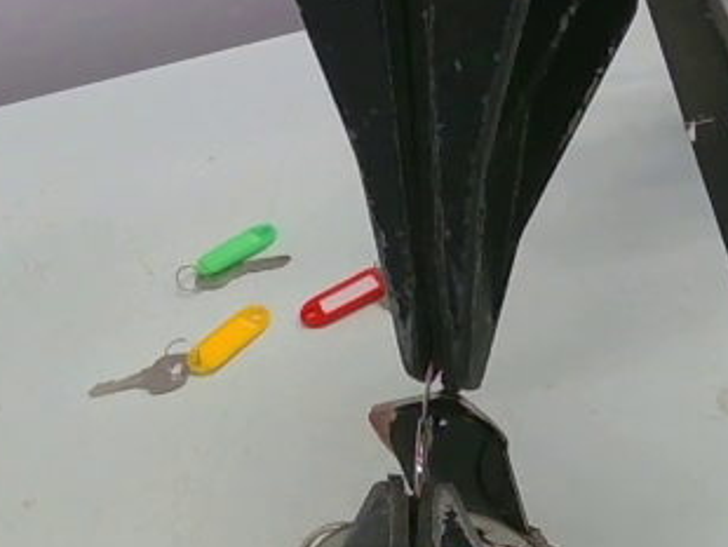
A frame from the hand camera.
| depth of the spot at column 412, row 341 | 150 mm |
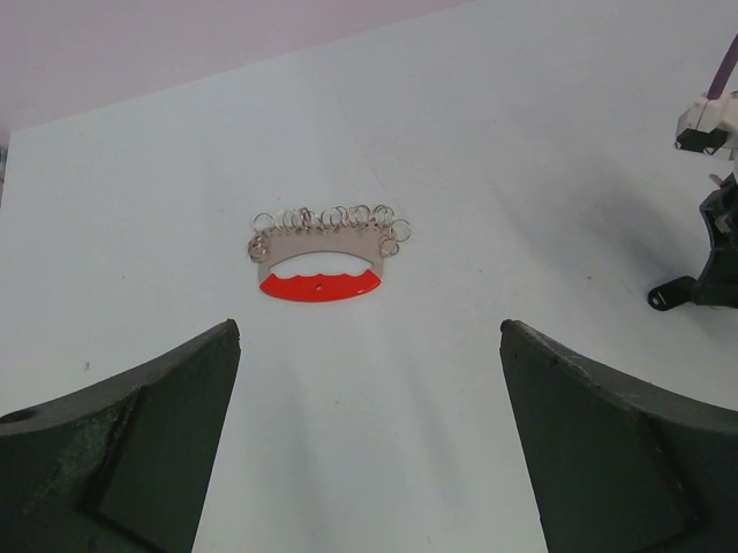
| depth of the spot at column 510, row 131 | 511 mm |
